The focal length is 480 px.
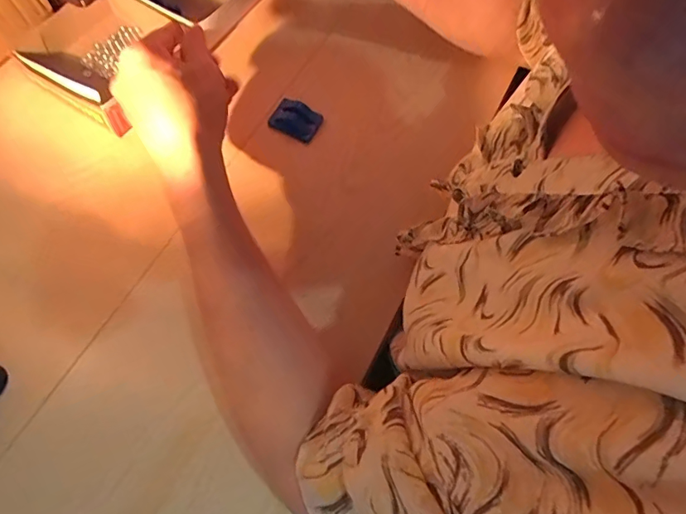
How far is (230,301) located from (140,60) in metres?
0.17

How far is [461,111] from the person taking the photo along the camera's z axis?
1.642ft

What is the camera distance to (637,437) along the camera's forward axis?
0.13 m

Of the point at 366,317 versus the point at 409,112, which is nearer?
the point at 366,317

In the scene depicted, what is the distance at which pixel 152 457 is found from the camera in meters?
0.34

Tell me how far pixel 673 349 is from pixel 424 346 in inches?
5.25

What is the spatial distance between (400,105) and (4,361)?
1.342 ft

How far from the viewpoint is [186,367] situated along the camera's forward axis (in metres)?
0.37

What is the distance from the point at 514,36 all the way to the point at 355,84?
162 millimetres

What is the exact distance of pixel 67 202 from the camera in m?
0.42

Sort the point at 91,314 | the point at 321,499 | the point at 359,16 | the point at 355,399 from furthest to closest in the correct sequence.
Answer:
the point at 359,16 → the point at 91,314 → the point at 355,399 → the point at 321,499

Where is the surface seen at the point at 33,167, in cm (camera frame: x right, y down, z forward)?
(-27.4, -8.0, 42.9)

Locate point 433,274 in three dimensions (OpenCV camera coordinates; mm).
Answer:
(59, 11, 313)

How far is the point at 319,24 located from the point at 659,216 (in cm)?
45.8

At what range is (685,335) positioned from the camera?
5.42 inches

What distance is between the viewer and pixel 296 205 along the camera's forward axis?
1.442ft

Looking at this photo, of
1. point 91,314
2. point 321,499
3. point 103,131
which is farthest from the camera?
point 103,131

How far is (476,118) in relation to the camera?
50.2cm

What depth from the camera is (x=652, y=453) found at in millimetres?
122

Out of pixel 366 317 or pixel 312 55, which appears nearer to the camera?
pixel 366 317

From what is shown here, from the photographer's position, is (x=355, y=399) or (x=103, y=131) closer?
(x=355, y=399)

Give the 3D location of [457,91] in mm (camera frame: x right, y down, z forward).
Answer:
(120, -173, 507)

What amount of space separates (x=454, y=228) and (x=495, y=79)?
0.896ft
